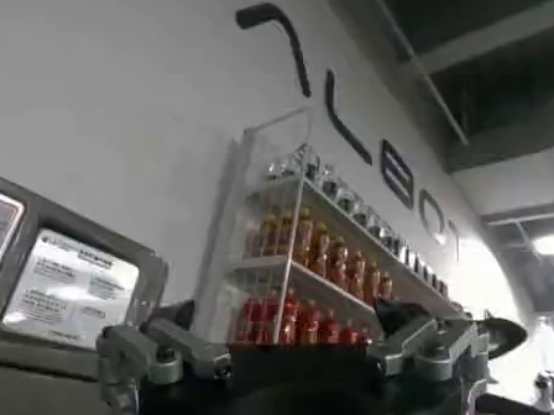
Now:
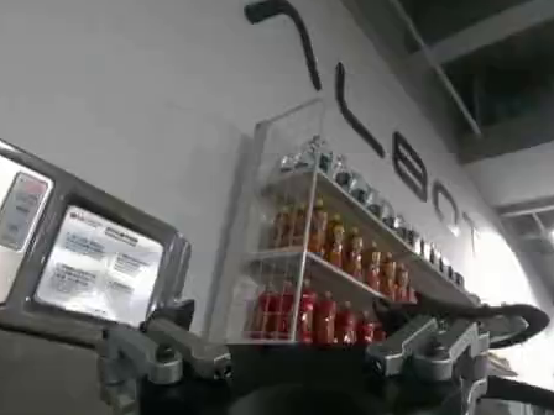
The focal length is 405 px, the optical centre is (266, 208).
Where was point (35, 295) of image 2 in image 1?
[1, 324]
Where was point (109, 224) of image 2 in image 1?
[82, 247]
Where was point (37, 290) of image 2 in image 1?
[4, 319]
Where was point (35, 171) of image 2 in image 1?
[5, 194]
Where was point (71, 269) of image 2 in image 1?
[41, 295]
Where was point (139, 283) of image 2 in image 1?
[112, 307]
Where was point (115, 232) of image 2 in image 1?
[89, 256]
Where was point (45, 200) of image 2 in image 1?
[15, 224]
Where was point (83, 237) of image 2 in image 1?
[54, 261]
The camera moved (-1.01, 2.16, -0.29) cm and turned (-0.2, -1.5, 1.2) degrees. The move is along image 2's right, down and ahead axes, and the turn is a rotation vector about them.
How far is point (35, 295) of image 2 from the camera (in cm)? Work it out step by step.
Same point in image 1: (1, 324)
Lens distortion: small
With the camera's turn undone = (1, 324) rotated by (0.2, 1.5, -1.2) degrees = (19, 326)
Parallax in y = 326 − 295 = 31 px
Pixels from centre = 326 − 208 = 118 px
Depth = (focal length × move down − pixels from centre × move ahead) / parallax = (405 × 2.16 − 118 × (-0.29)) / 31 = (874.8 − (-34.22)) / 31 = 909.02 / 31 = 29.3 cm
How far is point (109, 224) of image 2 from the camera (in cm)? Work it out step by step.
Same point in image 1: (82, 247)
Lens distortion: small
With the camera's turn undone = (82, 247) rotated by (0.2, 1.5, -1.2) degrees = (96, 249)
Parallax in y = 249 − 224 = 25 px
Pixels from centre = 249 − 208 = 41 px
Depth = (focal length × move down − pixels from centre × move ahead) / parallax = (405 × 2.16 − 41 × (-0.29)) / 25 = (874.8 − (-11.89)) / 25 = 886.69 / 25 = 35.5 cm
